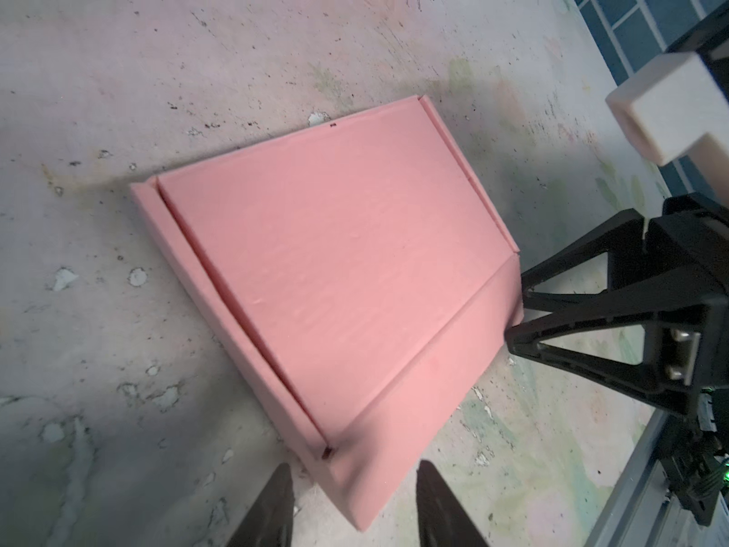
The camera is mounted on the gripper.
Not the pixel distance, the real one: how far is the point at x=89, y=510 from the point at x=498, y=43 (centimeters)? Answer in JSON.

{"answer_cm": 45.8}

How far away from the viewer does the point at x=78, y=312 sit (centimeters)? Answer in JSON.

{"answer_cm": 11.1}

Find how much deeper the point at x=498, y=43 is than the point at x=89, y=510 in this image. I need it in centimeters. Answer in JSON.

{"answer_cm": 25.4}

